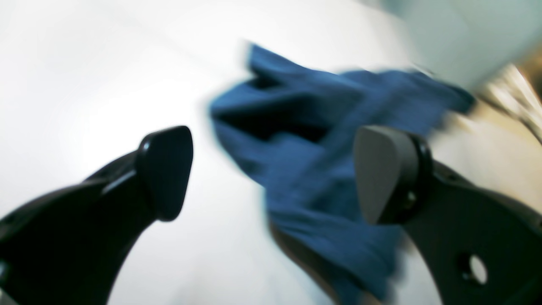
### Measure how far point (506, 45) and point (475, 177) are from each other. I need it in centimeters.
24

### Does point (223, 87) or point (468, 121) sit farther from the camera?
point (468, 121)

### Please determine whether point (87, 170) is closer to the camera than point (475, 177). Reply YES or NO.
YES

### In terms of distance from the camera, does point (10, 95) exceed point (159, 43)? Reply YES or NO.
NO

